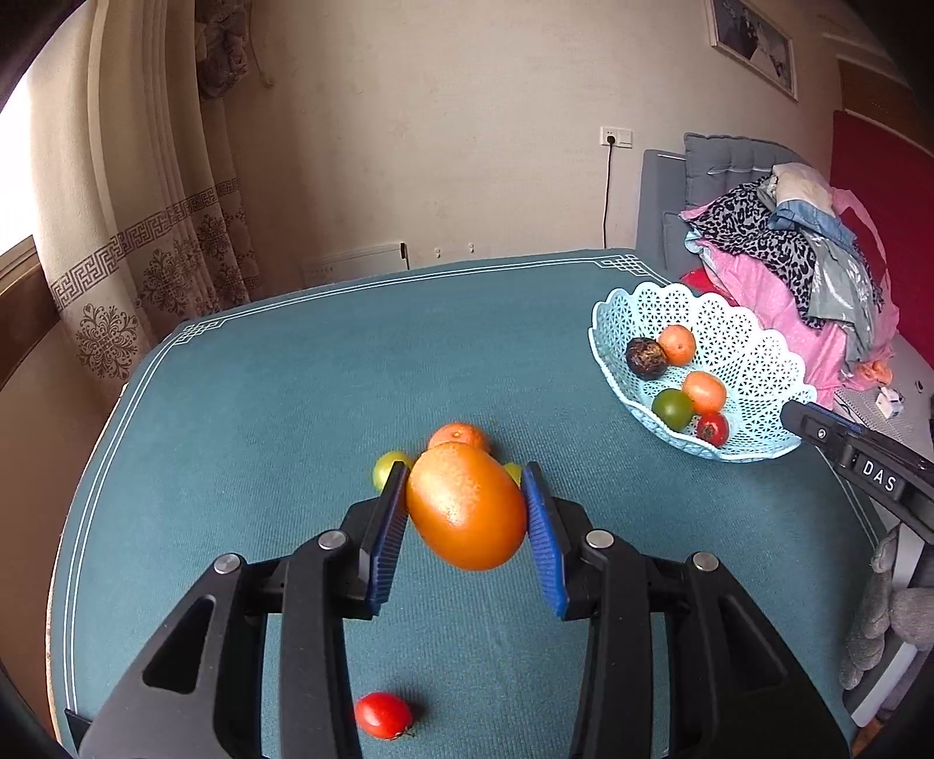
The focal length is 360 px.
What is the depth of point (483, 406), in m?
0.291
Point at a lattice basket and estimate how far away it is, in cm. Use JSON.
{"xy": [750, 359], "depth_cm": 27.3}
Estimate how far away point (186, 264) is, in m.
0.635
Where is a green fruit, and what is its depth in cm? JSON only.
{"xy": [672, 407], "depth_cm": 23.5}
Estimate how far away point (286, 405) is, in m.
0.296
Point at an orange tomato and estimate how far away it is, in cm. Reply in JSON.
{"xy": [679, 346], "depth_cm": 28.7}
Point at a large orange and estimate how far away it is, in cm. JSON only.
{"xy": [465, 501], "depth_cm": 9.8}
